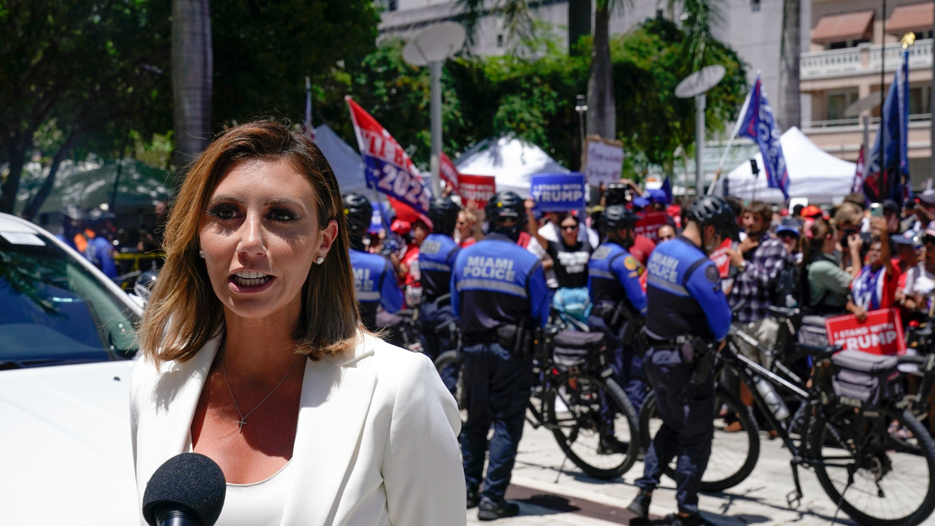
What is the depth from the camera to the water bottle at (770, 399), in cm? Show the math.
Edges: (759, 379), (785, 418)
Real span parallel to the image plane ~ 33.4 cm
Span in the image = sqrt((785 - 759)**2 + (418 - 379)**2) = 47 px
Focal length ~ 910 px
Depth = focal length * real span / span in the image = 910 * 33.4 / 47 = 646.7 cm
